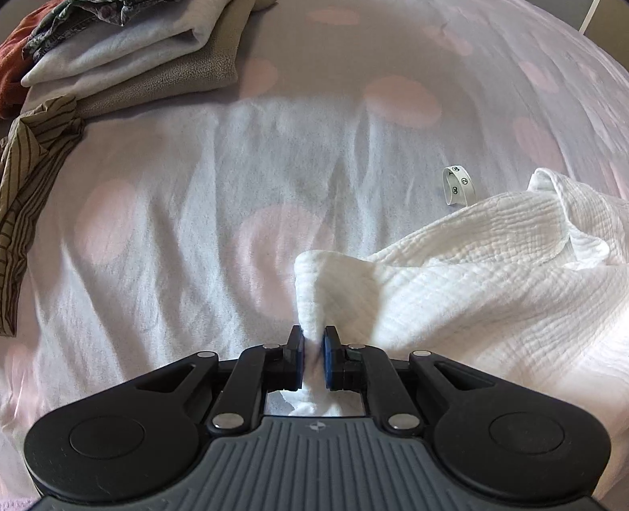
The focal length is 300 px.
<question>How far is the spot at (144,233) located from the white crinkled muslin cloth seen at (496,268)? Don't guess: give n/a if it isn't shown.</question>
<answer>approximately 22.1 centimetres</answer>
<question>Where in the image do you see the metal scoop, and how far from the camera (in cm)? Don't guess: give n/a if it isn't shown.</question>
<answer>n/a</answer>
<question>Point to the pink-dotted duvet, then give the depth in cm. Don't guess: give n/a if it isn't shown.</question>
<answer>(195,196), 19.3 centimetres</answer>
<question>Give a pixel on the small white tag, and its distance along the optical axis in cm. Don't guess: give n/a if it isn't shown.</question>
<answer>(456,184), 19.1 centimetres</answer>
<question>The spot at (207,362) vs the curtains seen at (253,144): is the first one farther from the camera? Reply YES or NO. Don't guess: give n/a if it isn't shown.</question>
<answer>n/a</answer>
